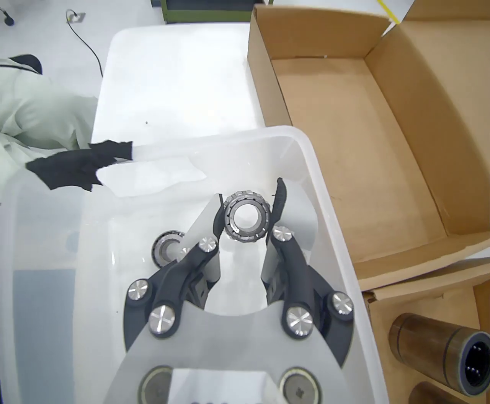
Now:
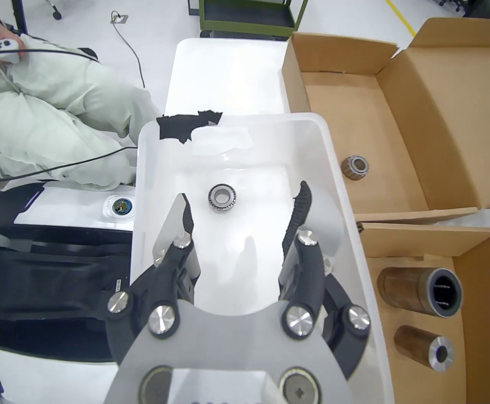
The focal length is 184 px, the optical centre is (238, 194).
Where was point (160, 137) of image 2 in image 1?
[51, 187]
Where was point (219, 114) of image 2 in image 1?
[128, 145]
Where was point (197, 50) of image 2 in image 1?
[138, 42]
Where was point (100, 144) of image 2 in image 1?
hidden
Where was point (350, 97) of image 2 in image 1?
[336, 88]
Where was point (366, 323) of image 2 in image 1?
on the gripper
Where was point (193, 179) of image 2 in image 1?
[133, 224]
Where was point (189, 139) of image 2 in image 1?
[97, 184]
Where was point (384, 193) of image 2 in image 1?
[390, 214]
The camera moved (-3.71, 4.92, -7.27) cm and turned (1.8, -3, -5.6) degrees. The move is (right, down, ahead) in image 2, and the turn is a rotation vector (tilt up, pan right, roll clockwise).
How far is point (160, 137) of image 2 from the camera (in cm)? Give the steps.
Same point in image 1: (51, 187)
Lens distortion: too large to triangulate
Depth ≈ 20.0 cm
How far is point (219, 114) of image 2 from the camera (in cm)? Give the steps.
Same point in image 1: (128, 145)
Lens distortion: small
With the camera's turn undone = (128, 145) rotated by (-1.8, 3, 5.6) degrees = (146, 143)
Parallax in x = 146 − 219 = -73 px
Pixels from centre = 146 − 238 = -92 px
Depth = (focal length × move right − pixels from centre × move ahead) ÷ parallax = (184 × (-3.71) − (-92) × (-7.27)) ÷ (-73) = (-682.64 − 668.84) ÷ (-73) = -1351.48 ÷ (-73) = 18.5 cm
